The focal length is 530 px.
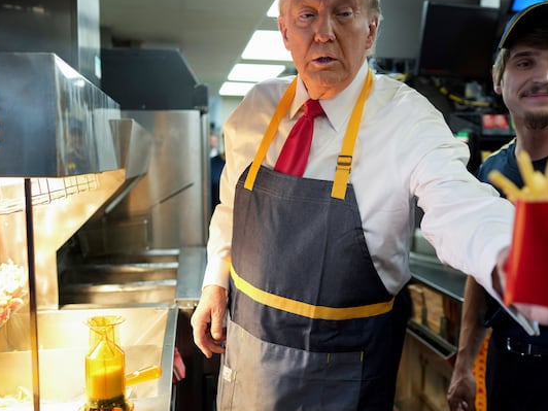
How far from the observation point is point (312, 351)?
1.27 m

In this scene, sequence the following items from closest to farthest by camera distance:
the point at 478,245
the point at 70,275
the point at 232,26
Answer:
the point at 478,245
the point at 70,275
the point at 232,26

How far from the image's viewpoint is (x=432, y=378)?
2.98 meters

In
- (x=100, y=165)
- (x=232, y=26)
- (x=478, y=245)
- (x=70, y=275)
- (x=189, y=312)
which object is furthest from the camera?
(x=232, y=26)

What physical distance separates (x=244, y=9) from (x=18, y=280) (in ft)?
15.4

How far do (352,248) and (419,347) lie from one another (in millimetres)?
2079

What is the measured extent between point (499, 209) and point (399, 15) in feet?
11.0

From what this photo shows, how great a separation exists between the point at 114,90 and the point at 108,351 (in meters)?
2.73

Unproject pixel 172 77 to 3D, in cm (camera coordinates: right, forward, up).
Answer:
(-69, 365, 87)

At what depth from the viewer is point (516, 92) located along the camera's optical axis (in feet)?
4.97

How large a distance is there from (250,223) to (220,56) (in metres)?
7.28

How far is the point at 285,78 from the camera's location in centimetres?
158

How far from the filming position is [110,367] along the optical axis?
1.25 meters

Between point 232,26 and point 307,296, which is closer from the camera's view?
point 307,296

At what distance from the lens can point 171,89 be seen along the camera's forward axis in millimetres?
3668

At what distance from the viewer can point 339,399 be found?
1.27 meters

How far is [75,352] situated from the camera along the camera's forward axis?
172 cm

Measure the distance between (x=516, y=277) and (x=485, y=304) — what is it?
128 cm

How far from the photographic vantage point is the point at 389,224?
49.2 inches

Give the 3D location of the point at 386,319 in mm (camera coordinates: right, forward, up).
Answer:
(287, 1320, -290)

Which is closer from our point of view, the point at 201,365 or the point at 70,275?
the point at 201,365

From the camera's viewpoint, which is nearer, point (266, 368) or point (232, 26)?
point (266, 368)

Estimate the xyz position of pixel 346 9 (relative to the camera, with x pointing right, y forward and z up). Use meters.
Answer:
(0.18, 1.28, 0.47)
